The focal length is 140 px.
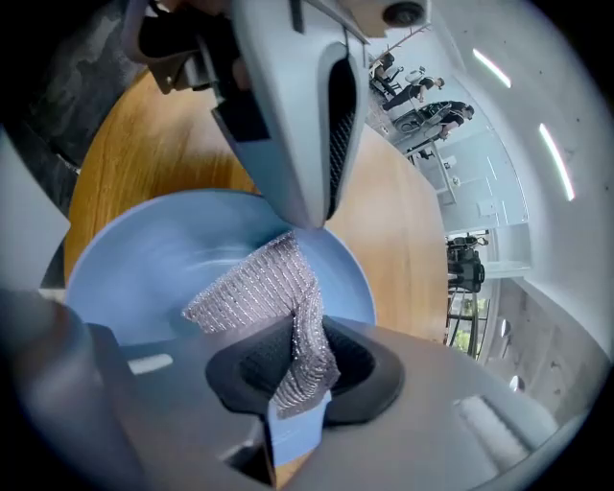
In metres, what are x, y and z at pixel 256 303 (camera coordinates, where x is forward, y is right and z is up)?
(0.109, -0.041, -0.046)

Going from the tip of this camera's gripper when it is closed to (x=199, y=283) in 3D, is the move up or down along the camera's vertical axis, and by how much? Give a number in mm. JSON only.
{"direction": "up", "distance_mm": 27}

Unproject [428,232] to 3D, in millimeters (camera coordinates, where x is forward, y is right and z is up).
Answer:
(365, 369, 41)

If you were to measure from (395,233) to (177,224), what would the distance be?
0.287 metres

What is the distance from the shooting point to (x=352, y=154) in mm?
75

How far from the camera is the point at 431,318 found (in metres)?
0.342

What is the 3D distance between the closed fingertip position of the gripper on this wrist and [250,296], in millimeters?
40

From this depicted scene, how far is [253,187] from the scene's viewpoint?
4.51 inches

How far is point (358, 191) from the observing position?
190mm

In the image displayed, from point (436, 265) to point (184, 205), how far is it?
0.619 meters

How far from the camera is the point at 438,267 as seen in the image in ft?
1.362

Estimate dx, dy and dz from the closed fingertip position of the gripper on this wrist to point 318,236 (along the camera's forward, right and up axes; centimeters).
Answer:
(0.9, 1.6, 6.1)

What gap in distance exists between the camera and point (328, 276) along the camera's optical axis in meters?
0.131

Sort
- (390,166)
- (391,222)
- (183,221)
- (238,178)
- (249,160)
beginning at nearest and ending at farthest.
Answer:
1. (249,160)
2. (183,221)
3. (238,178)
4. (391,222)
5. (390,166)

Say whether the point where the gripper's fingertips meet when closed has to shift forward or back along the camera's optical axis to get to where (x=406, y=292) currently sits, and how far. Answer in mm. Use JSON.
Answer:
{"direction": "forward", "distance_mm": 134}

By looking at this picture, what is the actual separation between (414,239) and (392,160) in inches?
7.65

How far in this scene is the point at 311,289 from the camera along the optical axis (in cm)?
11.9

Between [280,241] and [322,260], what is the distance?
40 millimetres

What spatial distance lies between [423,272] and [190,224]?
1.437 feet

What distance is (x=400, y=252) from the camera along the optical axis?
0.238 m

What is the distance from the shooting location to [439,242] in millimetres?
457

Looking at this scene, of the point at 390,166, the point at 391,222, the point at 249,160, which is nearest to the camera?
the point at 249,160

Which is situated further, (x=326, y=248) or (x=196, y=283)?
(x=326, y=248)

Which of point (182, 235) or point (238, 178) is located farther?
point (238, 178)

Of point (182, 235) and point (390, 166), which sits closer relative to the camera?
point (182, 235)

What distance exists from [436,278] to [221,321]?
570 millimetres

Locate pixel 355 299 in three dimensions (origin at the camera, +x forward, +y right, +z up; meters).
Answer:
(0.137, 0.049, -0.054)
